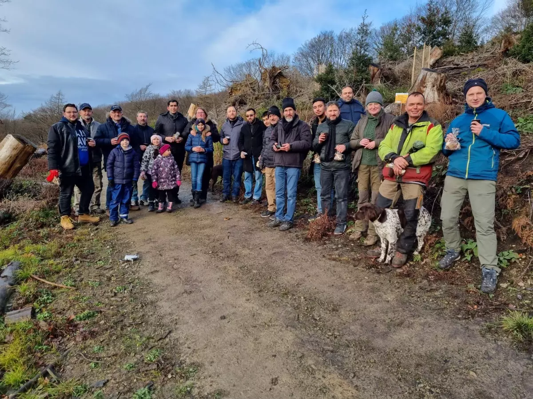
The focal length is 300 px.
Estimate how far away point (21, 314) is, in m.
3.506
